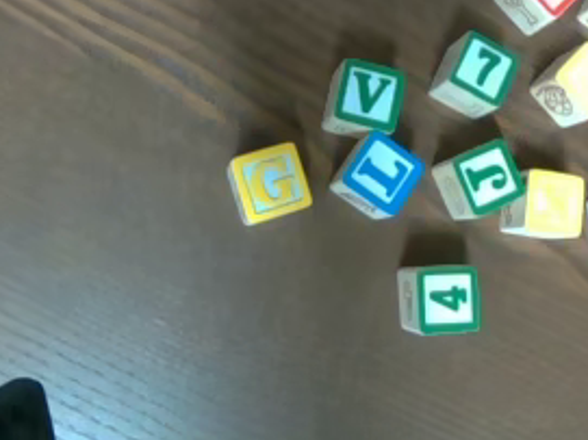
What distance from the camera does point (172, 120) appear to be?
1.121 ft

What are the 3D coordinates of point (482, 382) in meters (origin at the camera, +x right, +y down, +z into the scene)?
(0.097, 0.082, 0.357)

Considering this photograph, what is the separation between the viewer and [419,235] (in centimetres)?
35.6

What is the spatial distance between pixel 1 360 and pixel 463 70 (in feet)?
0.815

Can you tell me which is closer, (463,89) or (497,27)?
(463,89)

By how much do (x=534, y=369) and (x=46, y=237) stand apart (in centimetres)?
24.8

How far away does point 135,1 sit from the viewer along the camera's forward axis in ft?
1.122

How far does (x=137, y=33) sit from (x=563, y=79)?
0.691ft

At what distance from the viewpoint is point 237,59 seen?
0.348 meters

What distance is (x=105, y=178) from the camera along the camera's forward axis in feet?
1.103

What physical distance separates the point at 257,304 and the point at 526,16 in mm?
204

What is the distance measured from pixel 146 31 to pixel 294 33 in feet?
0.235

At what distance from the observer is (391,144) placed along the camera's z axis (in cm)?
32.4

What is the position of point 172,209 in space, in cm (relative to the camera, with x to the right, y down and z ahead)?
(-5.6, -0.6, 34.0)

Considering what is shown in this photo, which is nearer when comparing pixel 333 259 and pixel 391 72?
pixel 391 72

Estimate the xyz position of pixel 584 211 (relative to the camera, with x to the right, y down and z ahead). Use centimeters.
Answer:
(15.8, -0.5, 36.9)

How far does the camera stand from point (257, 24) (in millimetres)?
350

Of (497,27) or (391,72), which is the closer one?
(391,72)

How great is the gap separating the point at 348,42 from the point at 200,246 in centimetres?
12.6

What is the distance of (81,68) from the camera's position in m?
0.337

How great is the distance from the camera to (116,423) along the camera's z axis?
0.332 metres
